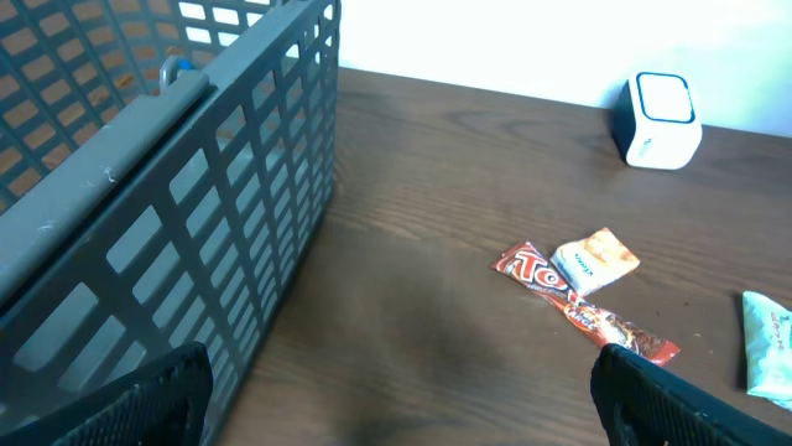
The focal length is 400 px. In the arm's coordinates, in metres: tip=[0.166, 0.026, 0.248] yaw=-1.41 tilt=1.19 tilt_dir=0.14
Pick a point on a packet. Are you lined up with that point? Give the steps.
Packet: at (524, 265)
Spot straight below the gripper: below the image
Error right in the image ~ 0.144 m
Error up in the image ~ 0.205 m
Image right, in the arm's axes = (cos(yaw), sin(yaw)) = (cos(-1.41), sin(-1.41)) = (0.160, -0.987)
Image up, in the arm's axes = (-sin(yaw), cos(yaw)) = (0.987, 0.160)
Move = error right * image right + error up * image up = 0.144 * (0.160, -0.987) + 0.205 * (0.987, 0.160) = (0.225, -0.109) m
Goal = tip + move = (0.166, 0.026) + (0.225, -0.109) = (0.391, -0.083) m
Distance to move = sqrt(0.225**2 + (-0.109)**2) = 0.250 m
Lined up (within 0.02 m)? 0.250 >= 0.02, so no
